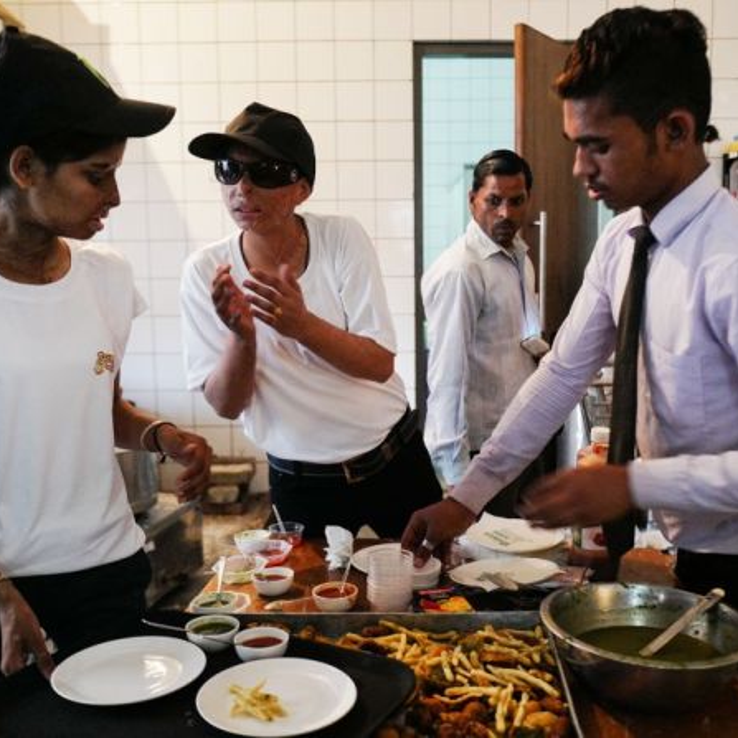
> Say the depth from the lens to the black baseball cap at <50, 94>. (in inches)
The black baseball cap at <50, 94> sits about 56.0 inches away.
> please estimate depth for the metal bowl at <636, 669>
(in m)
It's 1.253 meters away.
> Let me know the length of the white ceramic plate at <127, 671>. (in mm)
around 202 millimeters
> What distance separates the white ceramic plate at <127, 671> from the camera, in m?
The white ceramic plate at <127, 671> sits about 1.343 meters away.
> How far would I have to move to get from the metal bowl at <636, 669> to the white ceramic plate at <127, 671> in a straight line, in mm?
~643 millimeters
